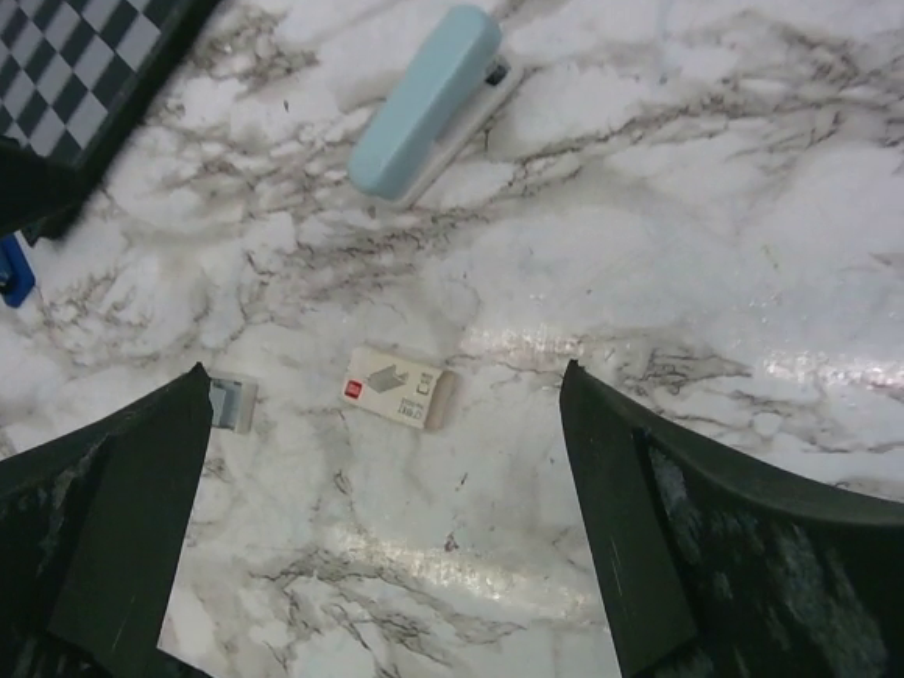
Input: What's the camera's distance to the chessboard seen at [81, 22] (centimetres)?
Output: Approximately 50.5 cm.
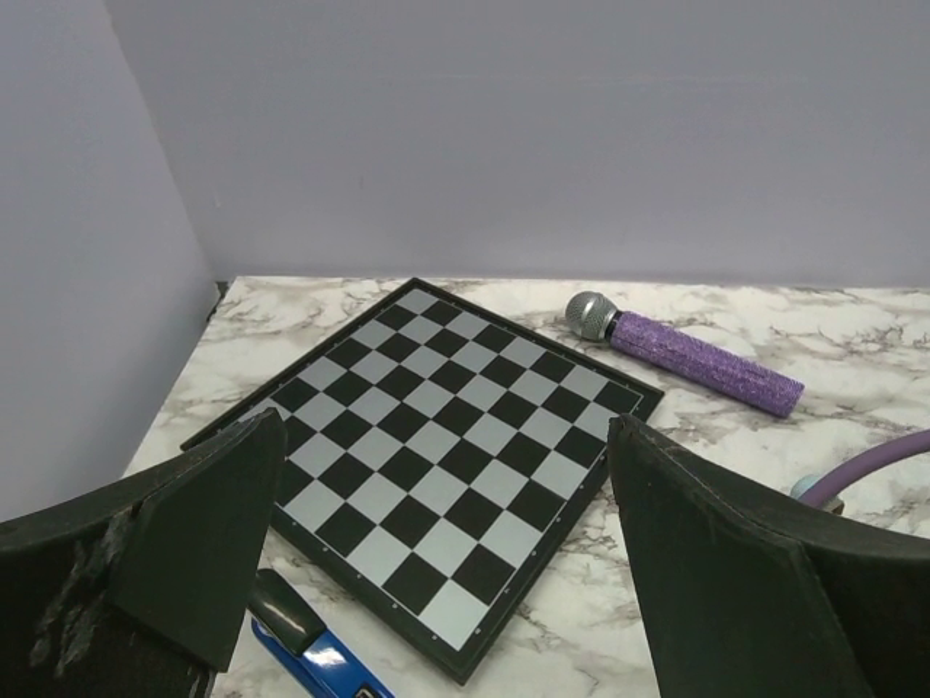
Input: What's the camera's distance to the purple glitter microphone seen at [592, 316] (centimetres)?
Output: Approximately 59.7 cm.
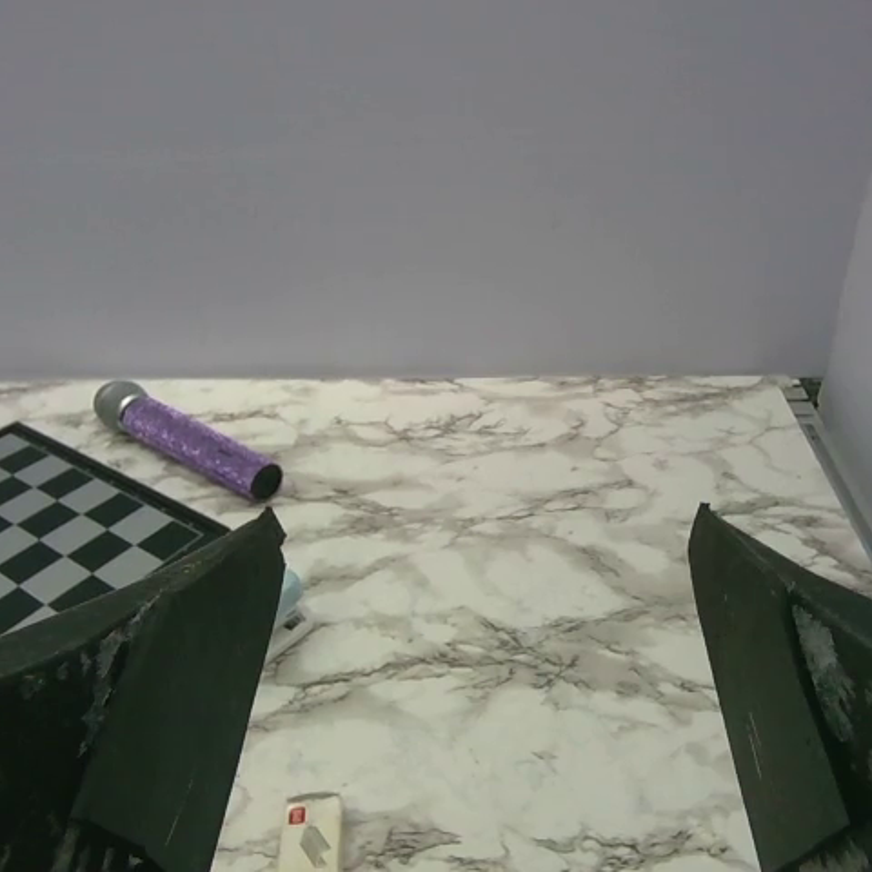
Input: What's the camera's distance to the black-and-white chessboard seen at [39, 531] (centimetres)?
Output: Approximately 56.3 cm.
